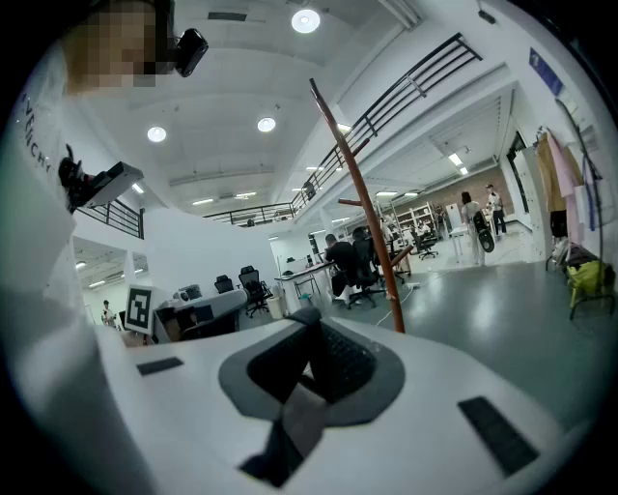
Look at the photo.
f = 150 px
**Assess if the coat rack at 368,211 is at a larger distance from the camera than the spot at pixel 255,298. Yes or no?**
No.

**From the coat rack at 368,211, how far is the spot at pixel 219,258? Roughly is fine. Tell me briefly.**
Roughly 4.8 m in a straight line.

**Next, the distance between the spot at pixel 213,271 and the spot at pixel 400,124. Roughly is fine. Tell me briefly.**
roughly 5.8 m

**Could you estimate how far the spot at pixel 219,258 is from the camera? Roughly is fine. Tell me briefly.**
The depth is 4.1 m.

